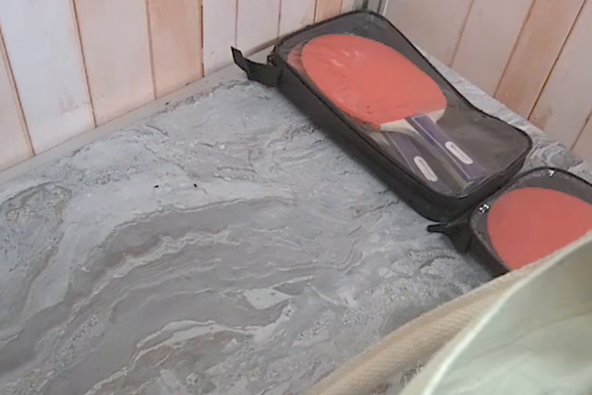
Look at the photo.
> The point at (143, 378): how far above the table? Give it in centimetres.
0.0 cm
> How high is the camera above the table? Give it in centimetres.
39.3 cm
